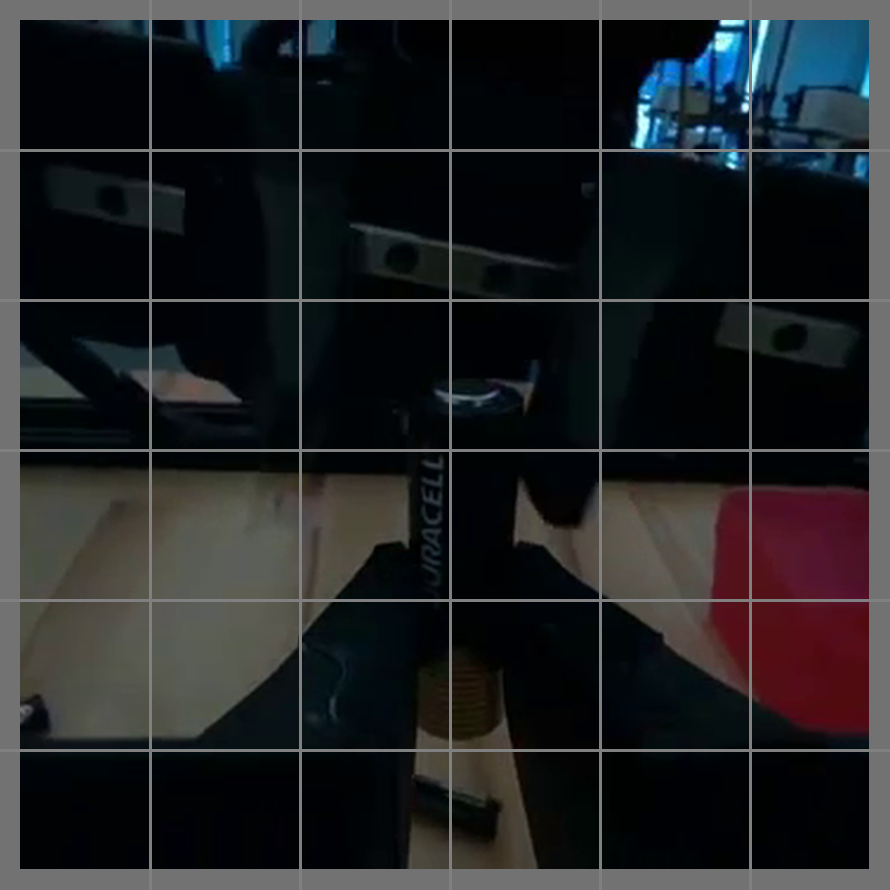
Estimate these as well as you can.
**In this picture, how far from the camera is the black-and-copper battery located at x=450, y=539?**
Around 9.6 centimeters

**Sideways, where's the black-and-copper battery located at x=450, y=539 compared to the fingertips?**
Left: 0.2 centimeters

